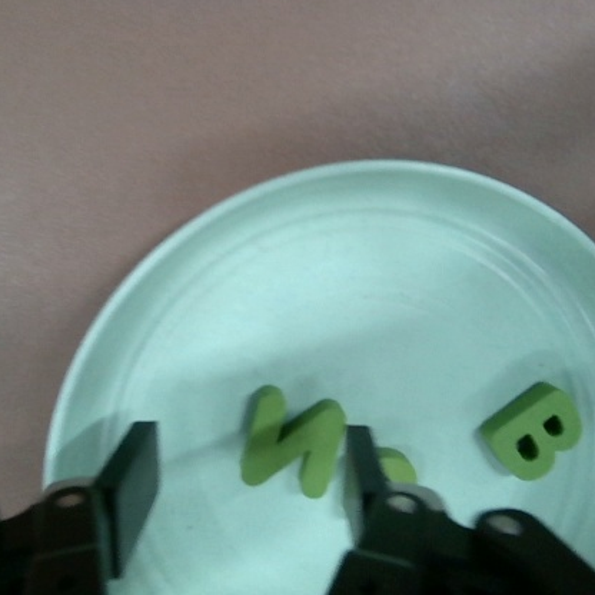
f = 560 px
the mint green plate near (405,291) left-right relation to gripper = right
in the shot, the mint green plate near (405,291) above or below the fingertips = above
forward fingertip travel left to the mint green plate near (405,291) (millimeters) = 25
